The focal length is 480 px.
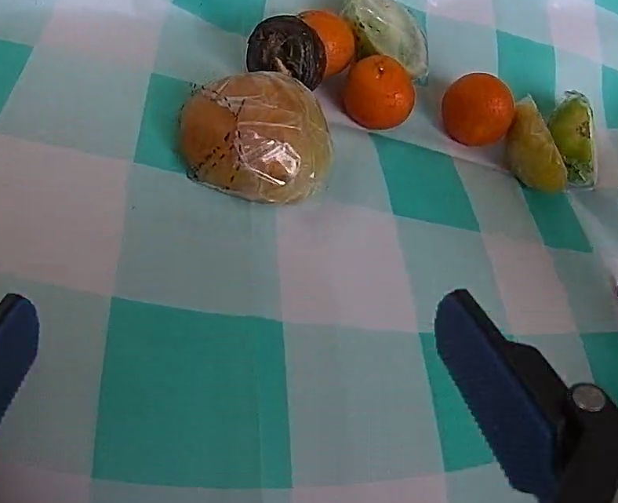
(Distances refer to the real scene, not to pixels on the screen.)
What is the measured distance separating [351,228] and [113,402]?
119 mm

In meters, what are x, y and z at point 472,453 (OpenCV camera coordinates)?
(0.063, 0.078, 0.166)

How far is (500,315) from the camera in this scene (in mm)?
214

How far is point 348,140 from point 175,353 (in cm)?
14.1

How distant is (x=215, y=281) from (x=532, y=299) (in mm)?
164

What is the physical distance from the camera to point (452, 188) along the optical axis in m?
0.253

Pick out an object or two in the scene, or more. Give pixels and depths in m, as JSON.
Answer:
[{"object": "large wrapped brownish fruit", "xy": [254, 139], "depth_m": 0.169}, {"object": "table", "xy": [162, 400], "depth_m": 0.132}, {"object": "dark wrinkled fruit", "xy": [285, 49], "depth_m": 0.207}]

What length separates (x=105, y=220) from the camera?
0.154 metres

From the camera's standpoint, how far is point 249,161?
0.560 feet

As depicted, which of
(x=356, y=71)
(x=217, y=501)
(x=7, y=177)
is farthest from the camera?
(x=356, y=71)

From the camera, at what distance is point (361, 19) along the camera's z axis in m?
0.240

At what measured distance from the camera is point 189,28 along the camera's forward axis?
9.06 inches

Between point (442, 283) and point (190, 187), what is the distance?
11.5 centimetres

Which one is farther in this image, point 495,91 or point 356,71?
point 495,91

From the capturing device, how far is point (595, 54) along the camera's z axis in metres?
0.331

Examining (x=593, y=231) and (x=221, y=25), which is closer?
(x=221, y=25)

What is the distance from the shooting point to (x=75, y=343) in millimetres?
128

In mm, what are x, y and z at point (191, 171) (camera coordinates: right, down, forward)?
(-45, -31, 181)
